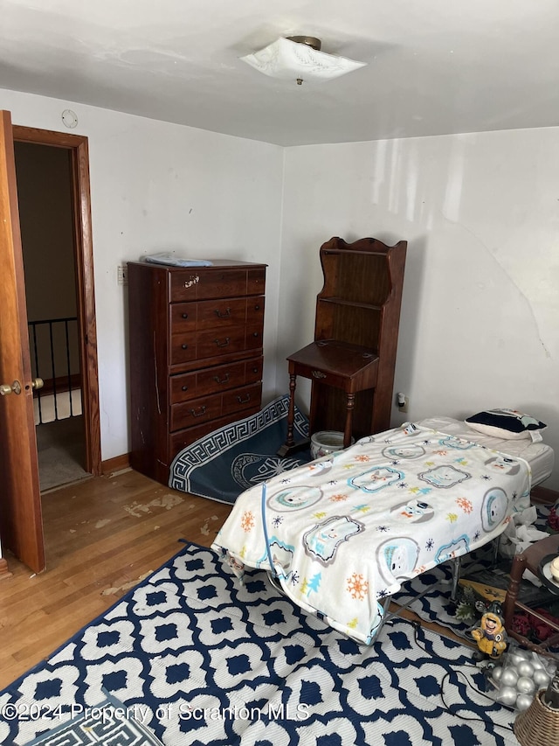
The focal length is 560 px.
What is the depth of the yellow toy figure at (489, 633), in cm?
218.0
